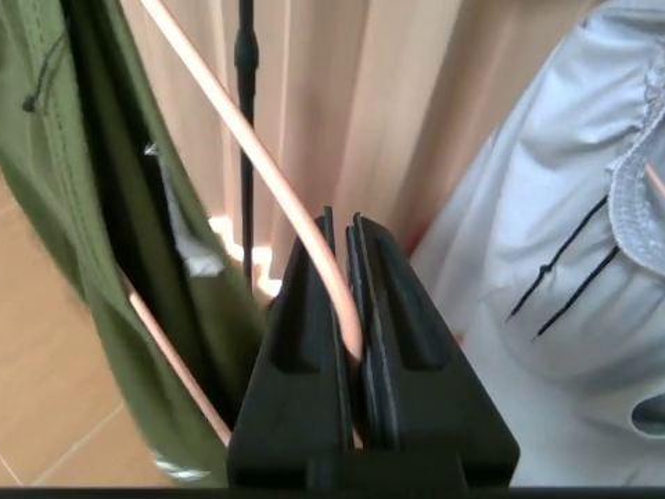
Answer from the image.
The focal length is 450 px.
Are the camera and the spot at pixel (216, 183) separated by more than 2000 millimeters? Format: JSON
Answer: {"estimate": false}
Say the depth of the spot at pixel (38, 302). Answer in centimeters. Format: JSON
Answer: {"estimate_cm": 121.5}
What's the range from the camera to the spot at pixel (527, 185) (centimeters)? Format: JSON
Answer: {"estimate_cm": 51.5}
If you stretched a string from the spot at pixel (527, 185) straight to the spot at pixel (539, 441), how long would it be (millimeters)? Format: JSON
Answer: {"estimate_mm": 284}
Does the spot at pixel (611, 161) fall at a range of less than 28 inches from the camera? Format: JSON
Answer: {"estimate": true}
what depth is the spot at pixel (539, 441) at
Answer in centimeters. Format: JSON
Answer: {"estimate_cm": 50.6}
